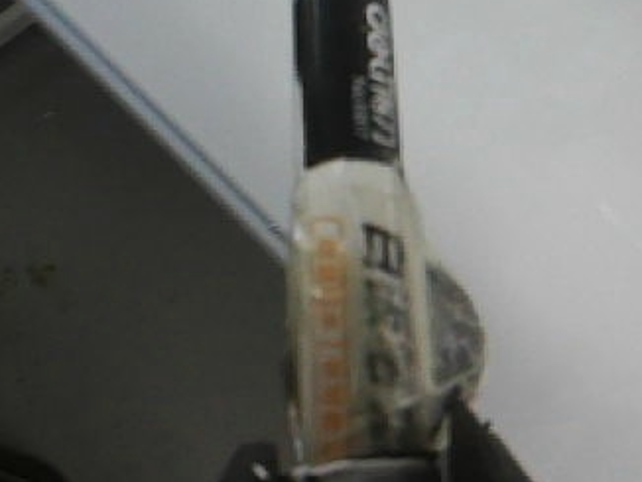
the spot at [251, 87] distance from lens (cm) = 44.8
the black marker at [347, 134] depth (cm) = 12.8
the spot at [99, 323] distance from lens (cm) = 110.9
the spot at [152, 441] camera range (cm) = 106.8
